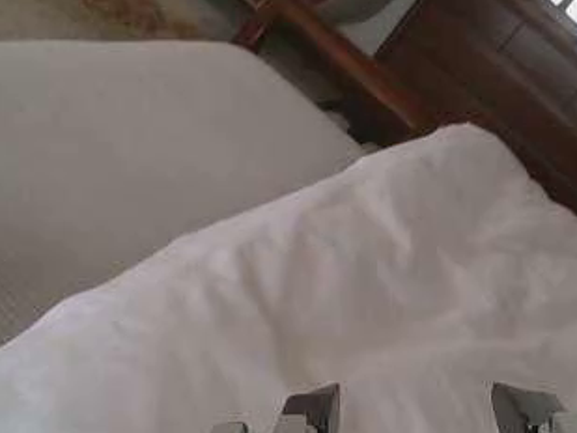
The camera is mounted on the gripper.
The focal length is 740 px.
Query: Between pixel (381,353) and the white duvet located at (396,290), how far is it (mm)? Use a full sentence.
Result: A string stretched from the white duvet located at (396,290) to pixel (381,353) would measure 122mm.
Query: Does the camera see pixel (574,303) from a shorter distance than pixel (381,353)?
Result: Nope.
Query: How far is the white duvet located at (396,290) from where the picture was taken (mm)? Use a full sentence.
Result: The camera sees the white duvet located at (396,290) at a depth of 679mm.
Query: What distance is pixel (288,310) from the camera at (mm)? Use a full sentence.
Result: Along the camera's viewing axis, pixel (288,310) is 514mm out.
